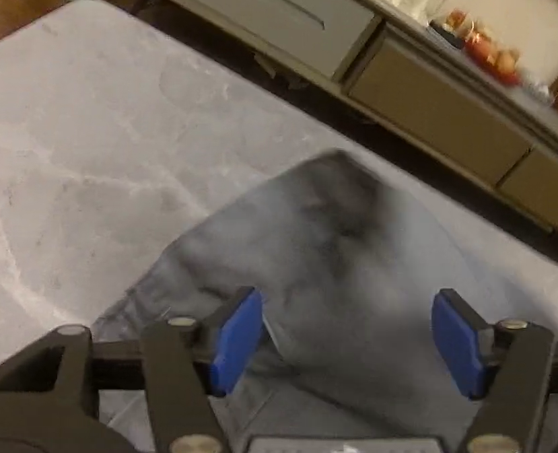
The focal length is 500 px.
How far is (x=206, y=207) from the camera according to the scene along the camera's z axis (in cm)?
34.1

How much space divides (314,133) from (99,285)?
0.968 feet

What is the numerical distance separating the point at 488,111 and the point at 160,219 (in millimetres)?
1243

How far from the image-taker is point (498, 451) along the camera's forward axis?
57 mm

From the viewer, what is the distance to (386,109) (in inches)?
53.70

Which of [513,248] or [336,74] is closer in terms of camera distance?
[513,248]

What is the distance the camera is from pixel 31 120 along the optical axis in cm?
30.6

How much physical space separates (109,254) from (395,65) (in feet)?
3.85

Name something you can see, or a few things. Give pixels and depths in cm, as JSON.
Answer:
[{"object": "low cabinet", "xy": [411, 64], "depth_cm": 127.4}]

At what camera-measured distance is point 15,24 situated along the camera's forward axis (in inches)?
44.75

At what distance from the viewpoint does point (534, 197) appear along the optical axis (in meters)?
1.45

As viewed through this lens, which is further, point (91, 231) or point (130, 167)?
point (130, 167)

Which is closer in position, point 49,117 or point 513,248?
point 49,117

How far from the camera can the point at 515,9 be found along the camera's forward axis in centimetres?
145.2

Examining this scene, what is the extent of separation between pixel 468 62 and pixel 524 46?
0.41m

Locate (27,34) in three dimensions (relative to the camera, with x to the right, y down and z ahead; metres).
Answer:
(-0.214, -0.152, 0.361)

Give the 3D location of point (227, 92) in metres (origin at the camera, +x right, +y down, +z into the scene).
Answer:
(-0.050, -0.124, 0.460)

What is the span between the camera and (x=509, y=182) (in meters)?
1.44
